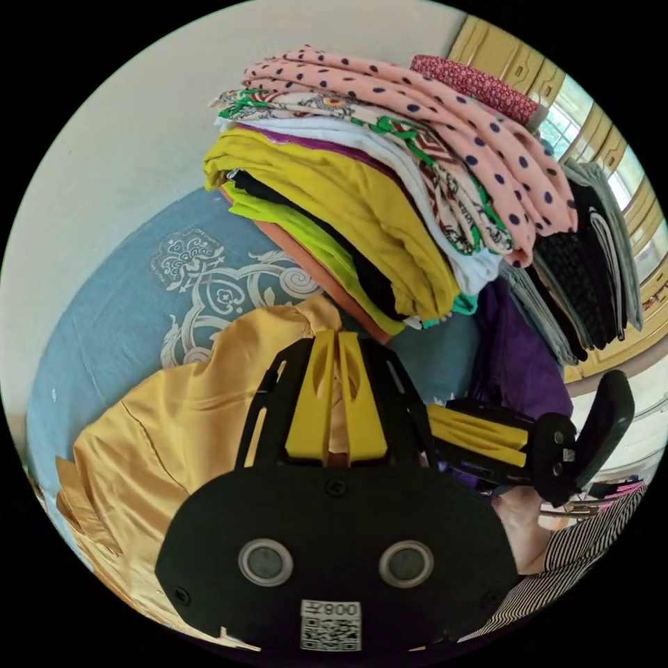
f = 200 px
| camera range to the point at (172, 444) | 17.8 cm |
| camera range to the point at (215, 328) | 26.8 cm |
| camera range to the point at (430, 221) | 12.8 cm |
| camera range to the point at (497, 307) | 31.8 cm |
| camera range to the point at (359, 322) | 28.9 cm |
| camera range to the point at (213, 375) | 20.6 cm |
